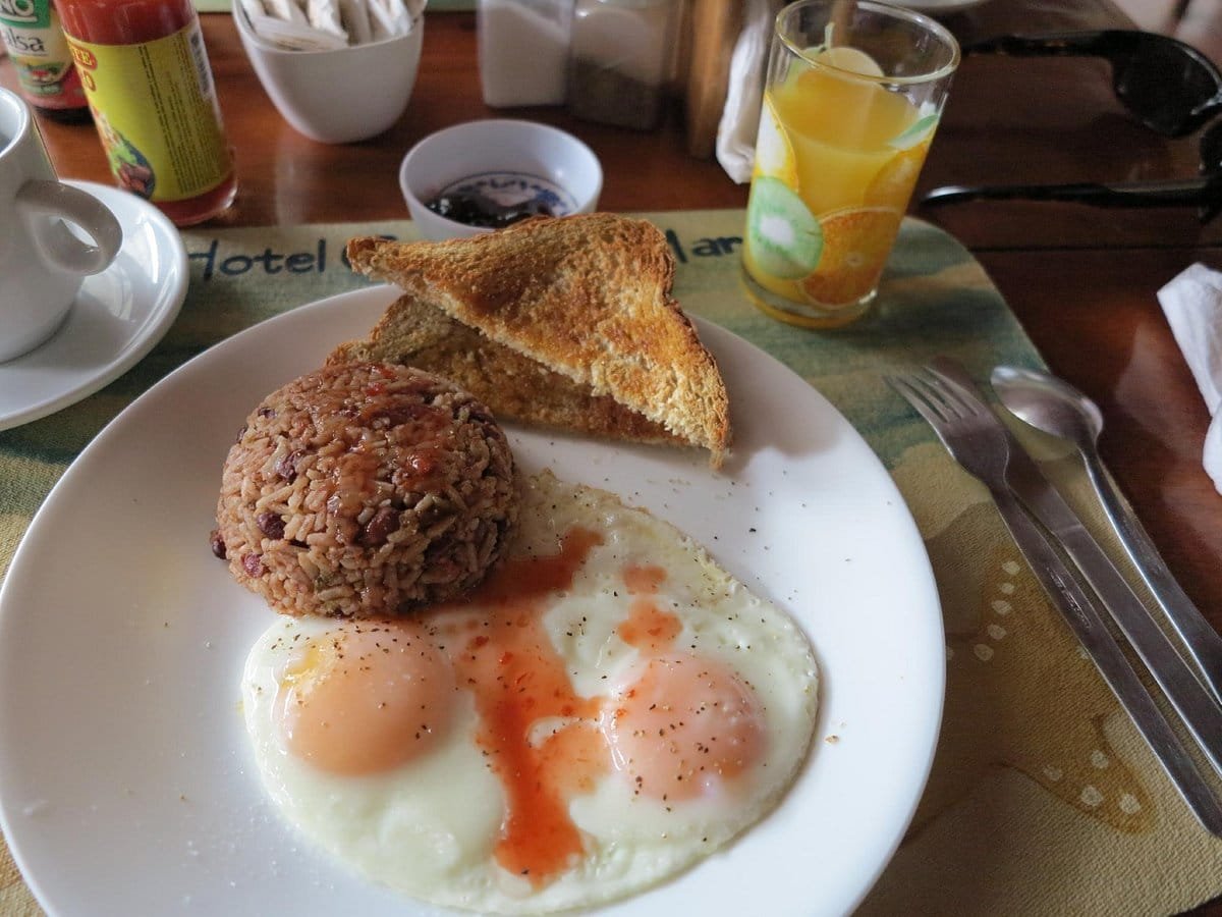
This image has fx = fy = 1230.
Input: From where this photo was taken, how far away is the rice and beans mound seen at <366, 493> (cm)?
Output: 34.9
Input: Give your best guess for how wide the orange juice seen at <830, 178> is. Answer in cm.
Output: 5.4
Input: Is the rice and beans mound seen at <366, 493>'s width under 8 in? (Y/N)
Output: Y.
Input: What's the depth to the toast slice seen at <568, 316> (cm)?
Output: 42.2
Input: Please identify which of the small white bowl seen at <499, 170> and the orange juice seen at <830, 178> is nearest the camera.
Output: orange juice
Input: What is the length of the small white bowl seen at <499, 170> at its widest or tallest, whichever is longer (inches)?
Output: 3.1
